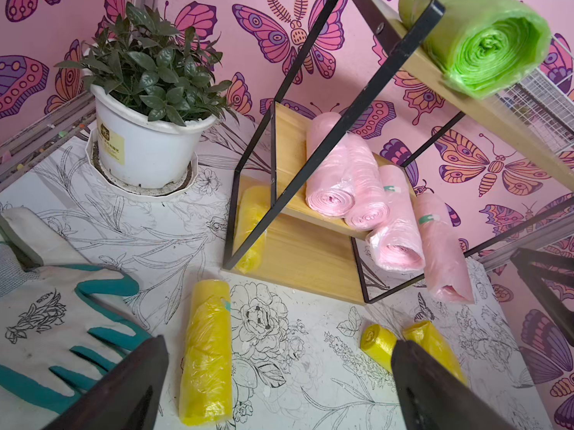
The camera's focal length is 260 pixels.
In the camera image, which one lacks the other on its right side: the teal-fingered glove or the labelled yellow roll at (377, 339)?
The labelled yellow roll
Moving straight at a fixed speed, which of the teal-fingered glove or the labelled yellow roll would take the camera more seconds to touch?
The labelled yellow roll
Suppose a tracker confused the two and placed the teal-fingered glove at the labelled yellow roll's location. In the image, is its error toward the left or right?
Right
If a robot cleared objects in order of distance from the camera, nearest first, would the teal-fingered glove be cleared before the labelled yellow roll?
Yes
